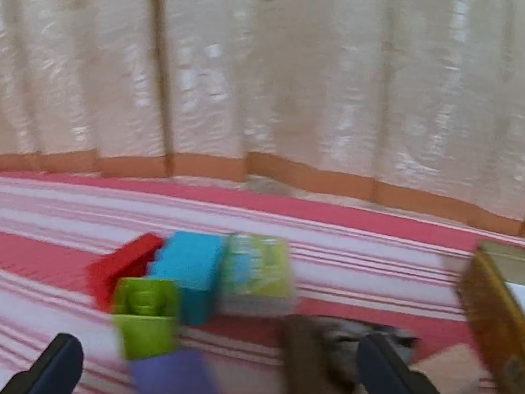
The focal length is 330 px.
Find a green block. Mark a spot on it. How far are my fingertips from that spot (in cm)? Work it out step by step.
Where the fingertips would meet: at (218, 328), depth ≈ 13.1 cm
Green block: at (145, 303), depth ≈ 17.7 cm
Ahead = object depth - fingertip depth = 17.7 - 13.1 = 4.6 cm
Right of the fingertips ≈ -4.0 cm
Down from the fingertips ≈ -0.1 cm
Straight-line distance = √(ahead² + right² + down²) = √(4.6² + (-4.0)² + (-0.1)²) = 6.1 cm
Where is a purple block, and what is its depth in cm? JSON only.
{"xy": [178, 393], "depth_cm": 14.8}
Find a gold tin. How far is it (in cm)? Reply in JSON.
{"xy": [493, 269], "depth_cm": 19.2}
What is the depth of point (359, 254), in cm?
29.0
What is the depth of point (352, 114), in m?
0.313
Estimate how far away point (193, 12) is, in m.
0.266
